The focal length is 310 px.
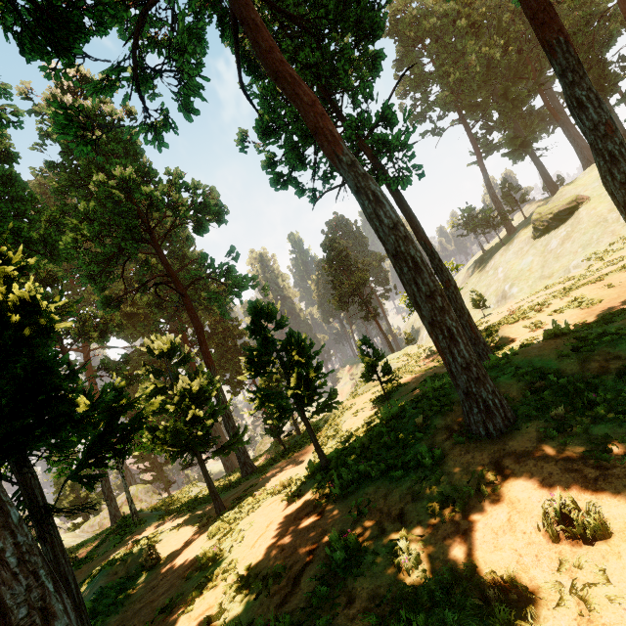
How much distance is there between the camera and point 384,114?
13062mm

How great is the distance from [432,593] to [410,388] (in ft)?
42.0

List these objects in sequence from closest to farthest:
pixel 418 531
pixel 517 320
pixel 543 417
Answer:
pixel 418 531
pixel 543 417
pixel 517 320

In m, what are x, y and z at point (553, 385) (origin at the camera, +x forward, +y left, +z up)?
(7.55, -5.79, -1.76)

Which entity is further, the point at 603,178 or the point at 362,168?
the point at 603,178

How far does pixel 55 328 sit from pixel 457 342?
8962 mm

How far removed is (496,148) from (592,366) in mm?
66148

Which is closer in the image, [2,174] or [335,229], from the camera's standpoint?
[2,174]

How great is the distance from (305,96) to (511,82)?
67995mm

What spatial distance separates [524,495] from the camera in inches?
204

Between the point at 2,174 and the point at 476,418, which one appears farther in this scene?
the point at 2,174

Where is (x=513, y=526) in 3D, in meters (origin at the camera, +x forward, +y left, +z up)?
(4.79, -3.06, -3.27)

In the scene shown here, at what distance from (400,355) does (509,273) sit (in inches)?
734

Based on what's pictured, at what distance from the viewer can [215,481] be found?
30484 mm

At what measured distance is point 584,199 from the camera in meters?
36.8

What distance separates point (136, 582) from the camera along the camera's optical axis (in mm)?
10828

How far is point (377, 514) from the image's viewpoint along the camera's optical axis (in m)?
6.89

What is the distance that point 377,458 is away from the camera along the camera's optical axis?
865cm

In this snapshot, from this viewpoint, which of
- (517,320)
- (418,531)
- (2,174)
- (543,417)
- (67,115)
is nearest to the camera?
(418,531)

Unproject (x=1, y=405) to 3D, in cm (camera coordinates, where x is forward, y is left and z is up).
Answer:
(564, 561, -166)

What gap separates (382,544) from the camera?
588 centimetres

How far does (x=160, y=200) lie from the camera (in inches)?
688

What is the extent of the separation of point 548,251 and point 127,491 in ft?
154
